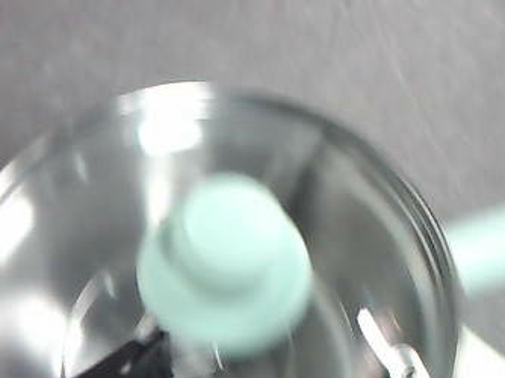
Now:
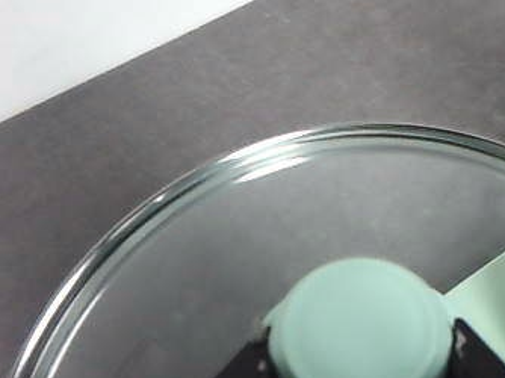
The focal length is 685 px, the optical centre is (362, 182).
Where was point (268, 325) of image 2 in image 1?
moved
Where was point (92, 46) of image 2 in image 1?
out of view
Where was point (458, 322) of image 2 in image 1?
on the gripper
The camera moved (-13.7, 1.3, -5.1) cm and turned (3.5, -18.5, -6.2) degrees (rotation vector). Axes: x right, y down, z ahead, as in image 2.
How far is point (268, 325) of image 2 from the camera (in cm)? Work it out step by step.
In image 1: it moved, so can't triangulate
Estimated depth ≈ 11.9 cm
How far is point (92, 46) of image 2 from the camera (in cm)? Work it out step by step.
In image 1: out of view, so can't triangulate
Estimated depth ≈ 50.5 cm
